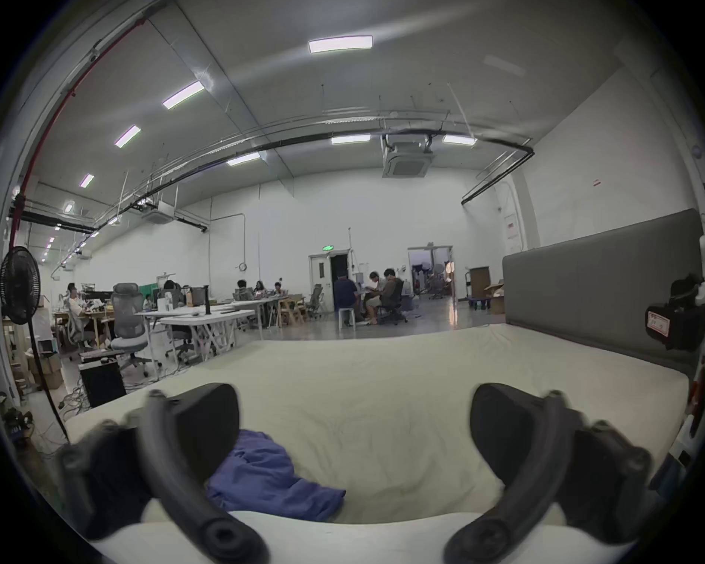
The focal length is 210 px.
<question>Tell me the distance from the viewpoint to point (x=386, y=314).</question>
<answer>approximately 490.9 cm</answer>
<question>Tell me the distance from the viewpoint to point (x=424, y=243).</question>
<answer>approximately 710.3 cm</answer>
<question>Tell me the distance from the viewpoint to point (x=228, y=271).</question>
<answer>approximately 735.7 cm</answer>
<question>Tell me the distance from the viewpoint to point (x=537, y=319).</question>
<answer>approximately 95.8 cm</answer>
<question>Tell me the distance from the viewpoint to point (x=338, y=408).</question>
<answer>approximately 56.6 cm</answer>
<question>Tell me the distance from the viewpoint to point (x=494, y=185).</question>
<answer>approximately 685.0 cm</answer>
